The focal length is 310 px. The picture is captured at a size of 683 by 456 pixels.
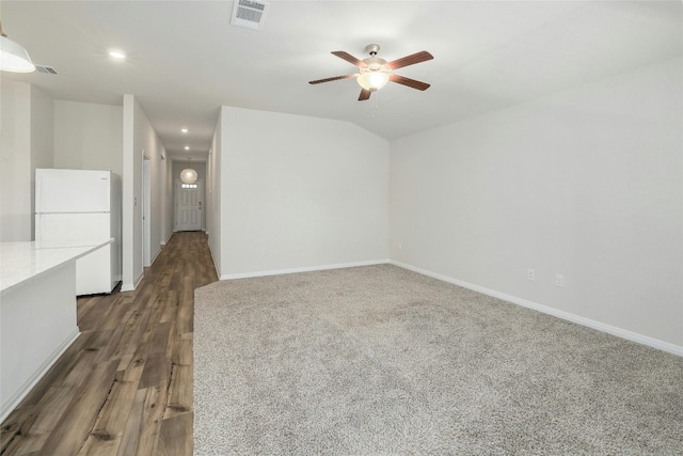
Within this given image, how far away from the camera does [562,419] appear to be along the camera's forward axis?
1.74 m

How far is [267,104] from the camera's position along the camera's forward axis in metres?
4.66

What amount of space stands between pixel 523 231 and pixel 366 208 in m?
2.85

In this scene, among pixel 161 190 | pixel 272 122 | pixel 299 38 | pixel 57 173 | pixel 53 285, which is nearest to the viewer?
pixel 53 285

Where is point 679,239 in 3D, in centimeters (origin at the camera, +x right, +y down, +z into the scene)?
(278, 10, 256)

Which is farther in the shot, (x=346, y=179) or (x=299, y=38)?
(x=346, y=179)

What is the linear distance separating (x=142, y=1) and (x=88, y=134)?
3328 millimetres

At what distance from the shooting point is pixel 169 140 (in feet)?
24.8

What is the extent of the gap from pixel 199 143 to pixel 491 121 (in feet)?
22.6

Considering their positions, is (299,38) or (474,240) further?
(474,240)

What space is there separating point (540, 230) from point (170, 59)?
443cm

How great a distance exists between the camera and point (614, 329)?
2936 millimetres

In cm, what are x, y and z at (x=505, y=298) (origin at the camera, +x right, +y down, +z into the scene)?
(207, 89, 394)

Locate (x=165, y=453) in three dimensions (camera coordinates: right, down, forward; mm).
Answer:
(-838, 1075, 1486)

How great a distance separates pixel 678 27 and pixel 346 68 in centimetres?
266

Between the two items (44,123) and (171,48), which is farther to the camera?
(44,123)

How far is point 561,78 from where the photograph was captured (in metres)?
3.11

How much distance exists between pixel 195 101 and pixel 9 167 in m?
2.35

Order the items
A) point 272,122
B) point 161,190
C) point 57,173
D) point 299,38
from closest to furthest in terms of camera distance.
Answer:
1. point 299,38
2. point 57,173
3. point 272,122
4. point 161,190

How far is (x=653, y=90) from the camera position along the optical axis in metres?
2.68

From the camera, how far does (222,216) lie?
484 cm

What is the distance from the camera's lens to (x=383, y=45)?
2.87 meters

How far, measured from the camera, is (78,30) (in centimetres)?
270
